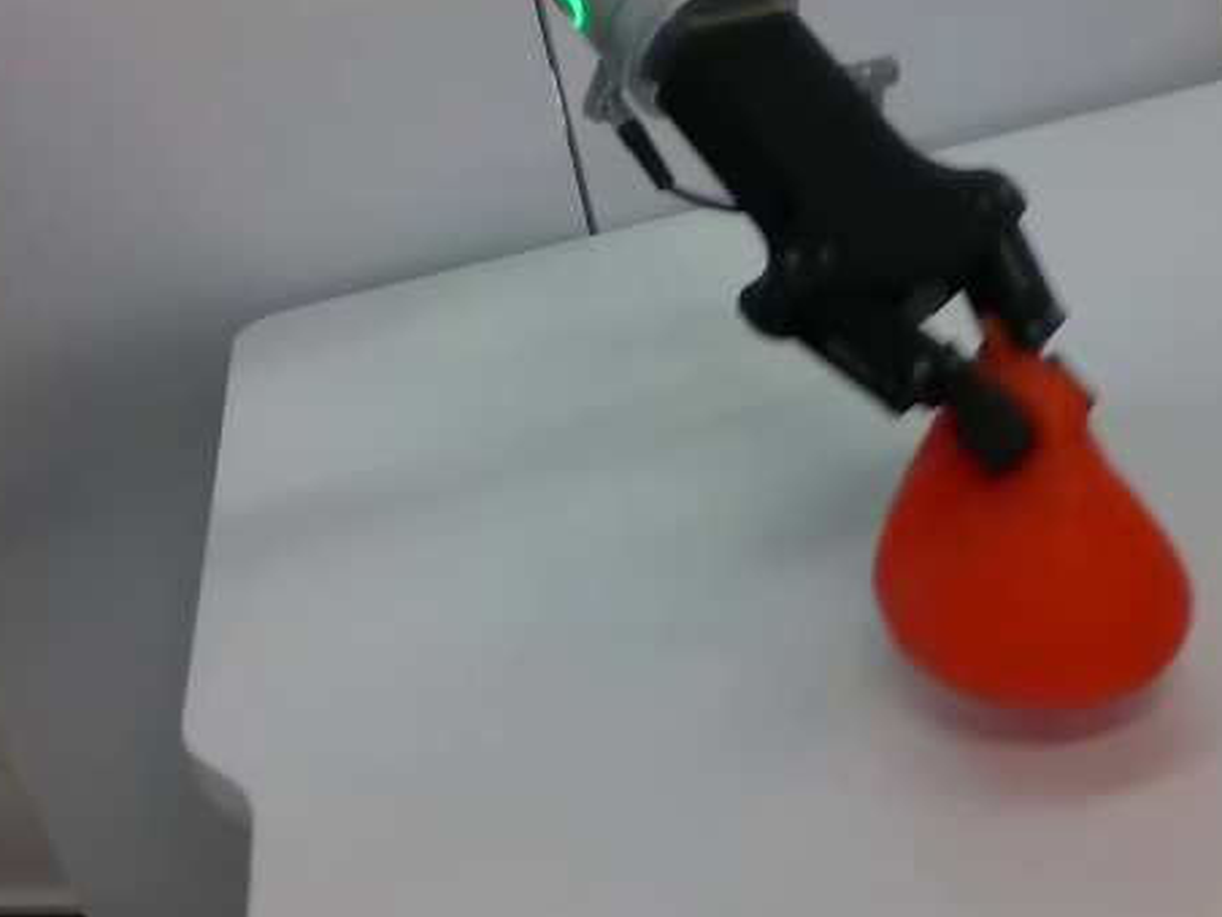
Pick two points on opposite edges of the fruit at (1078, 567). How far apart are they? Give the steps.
Real size ≈ 8.4 cm
Edges: (908, 471), (1188, 630)
Apparent size = √((1188 - 908)² + (630 - 471)²) = 322 px
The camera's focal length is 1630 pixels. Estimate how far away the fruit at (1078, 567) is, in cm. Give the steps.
Distance = focal length · real size / apparent size = 1630 · 8.4 / 322 = 42.5 cm
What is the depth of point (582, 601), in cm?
54.1
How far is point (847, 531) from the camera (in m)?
0.552
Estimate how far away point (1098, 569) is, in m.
0.412
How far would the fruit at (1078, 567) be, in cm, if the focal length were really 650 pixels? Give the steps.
Distance = focal length · real size / apparent size = 650 · 8.4 / 322 = 17.0 cm
